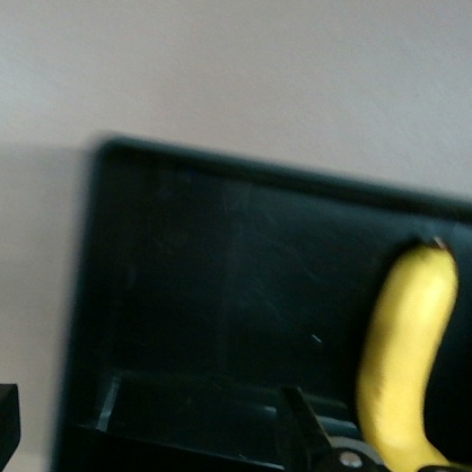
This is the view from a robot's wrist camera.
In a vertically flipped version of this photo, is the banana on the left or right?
right

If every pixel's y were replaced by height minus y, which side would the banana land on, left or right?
right

